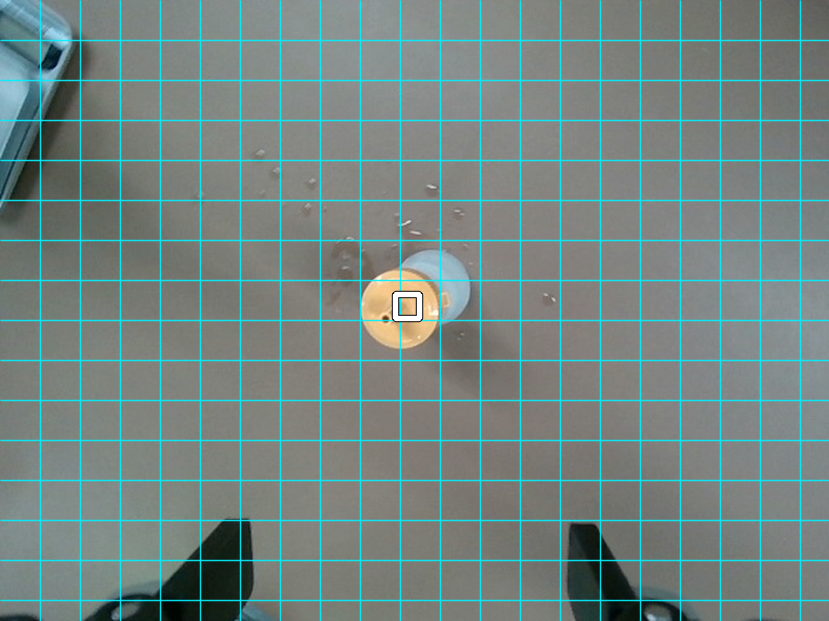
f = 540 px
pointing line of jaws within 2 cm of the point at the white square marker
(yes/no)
no
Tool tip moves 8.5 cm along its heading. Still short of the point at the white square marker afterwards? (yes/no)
yes
